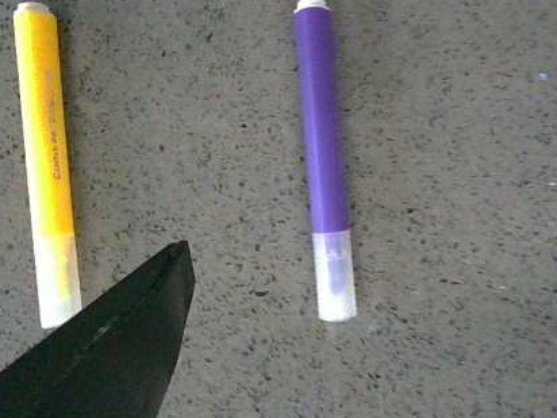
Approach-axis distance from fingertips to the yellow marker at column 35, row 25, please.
0.138 metres
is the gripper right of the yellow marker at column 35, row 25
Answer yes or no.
Yes
